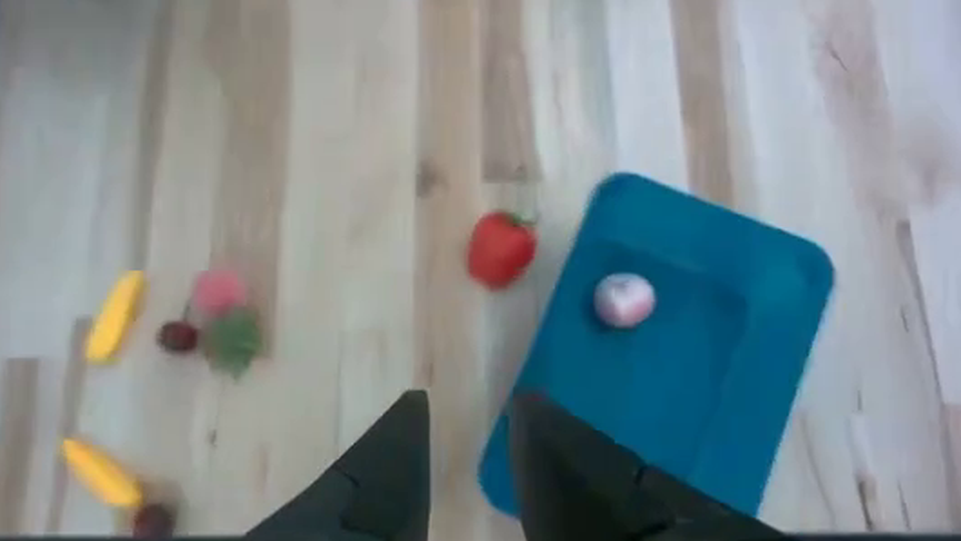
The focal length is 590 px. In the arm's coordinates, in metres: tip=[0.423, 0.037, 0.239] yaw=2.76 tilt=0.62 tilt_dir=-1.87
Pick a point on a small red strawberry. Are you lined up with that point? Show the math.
Small red strawberry: at (503, 245)
Where the gripper would land, going straight down: (458, 448)
Gap right in the picture ≈ 0.028 m
Gap up in the picture ≈ 0.113 m
Picture right, in the arm's axes = (cos(yaw), sin(yaw)) = (cos(2.76), sin(2.76)) = (-0.928, 0.372)
Picture up, in the arm's axes = (-sin(yaw), cos(yaw)) = (-0.372, -0.928)
Move = gap right * picture right + gap up * picture up = 0.028 * (-0.928, 0.372) + 0.113 * (-0.372, -0.928) = (-0.068, -0.094) m
Target = tip + move = (0.423, 0.037) + (-0.068, -0.094) = (0.355, -0.057) m
Length of the move = sqrt((-0.068)^2 + (-0.094)^2) = 0.116 m
Lined up (within 0.02 m)? 0.116 >= 0.02, so no
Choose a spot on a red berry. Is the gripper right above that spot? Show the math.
Red berry: at (176, 333)
Where the gripper would land, going straight down: (458, 448)
Gap right in the picture ≈ -0.168 m
Gap up in the picture ≈ 0.067 m
Picture right, in the arm's axes = (cos(yaw), sin(yaw)) = (cos(2.76), sin(2.76)) = (-0.928, 0.372)
Picture up, in the arm's axes = (-sin(yaw), cos(yaw)) = (-0.372, -0.928)
Move = gap right * picture right + gap up * picture up = -0.168 * (-0.928, 0.372) + 0.067 * (-0.372, -0.928) = (0.131, -0.125) m
Target = tip + move = (0.423, 0.037) + (0.131, -0.125) = (0.554, -0.088) m
Length of the move = sqrt(0.131^2 + (-0.125)^2) = 0.181 m
Lined up (within 0.02 m)? 0.181 >= 0.02, so no
